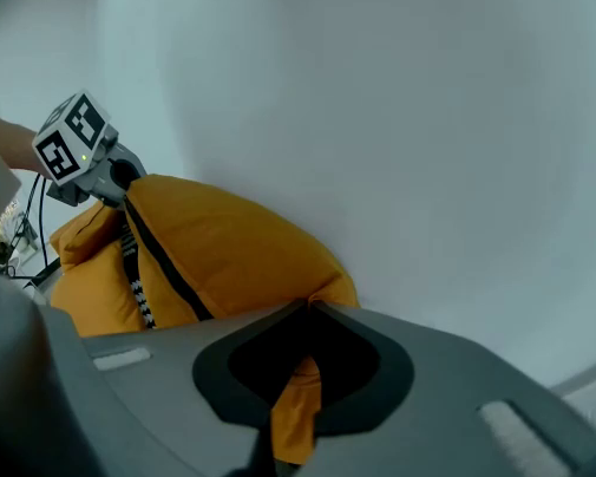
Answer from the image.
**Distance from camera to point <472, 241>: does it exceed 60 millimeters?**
yes

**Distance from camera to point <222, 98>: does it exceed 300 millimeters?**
no

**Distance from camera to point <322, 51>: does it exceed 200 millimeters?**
no

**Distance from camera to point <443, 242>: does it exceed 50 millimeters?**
yes

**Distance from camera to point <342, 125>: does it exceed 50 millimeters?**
yes

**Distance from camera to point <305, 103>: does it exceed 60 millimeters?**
yes

